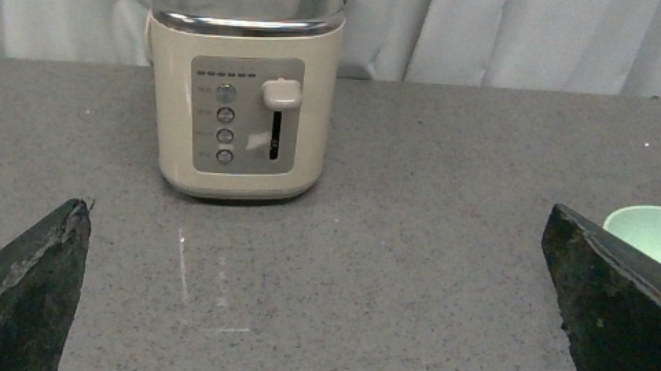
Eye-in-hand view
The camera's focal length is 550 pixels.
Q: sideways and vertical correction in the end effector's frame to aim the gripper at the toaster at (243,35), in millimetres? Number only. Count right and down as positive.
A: [-21, 77]
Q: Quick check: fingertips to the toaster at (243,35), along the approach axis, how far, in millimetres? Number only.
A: 290
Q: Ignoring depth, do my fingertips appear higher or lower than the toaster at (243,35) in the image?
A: lower
